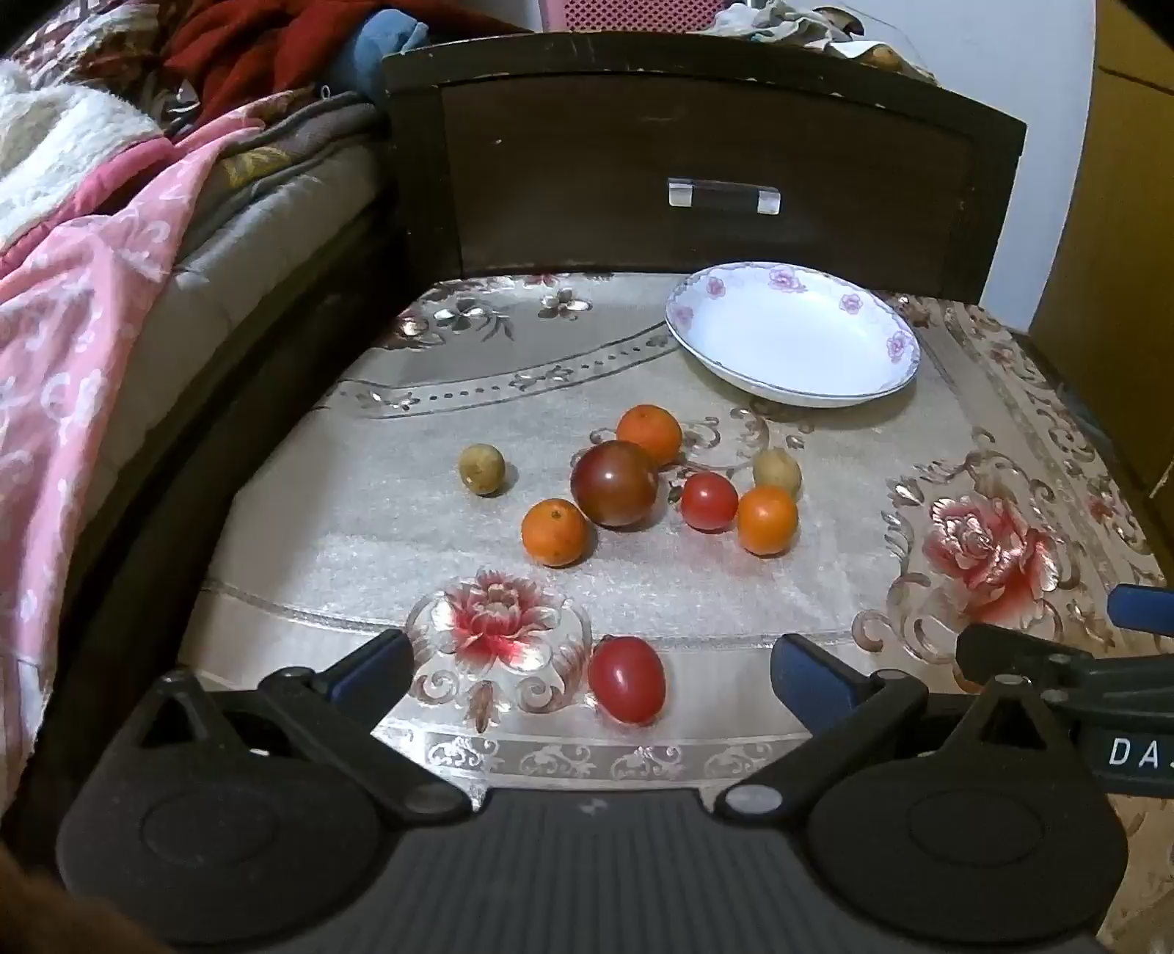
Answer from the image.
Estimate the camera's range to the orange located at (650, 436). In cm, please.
approx. 28.1 cm
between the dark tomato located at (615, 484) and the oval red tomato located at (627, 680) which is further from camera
the dark tomato
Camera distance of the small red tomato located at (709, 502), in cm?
approx. 25.5 cm
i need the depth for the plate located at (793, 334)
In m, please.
approx. 0.373 m
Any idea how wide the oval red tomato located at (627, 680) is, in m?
approx. 0.030 m
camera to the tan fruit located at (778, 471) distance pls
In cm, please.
approx. 26.7 cm
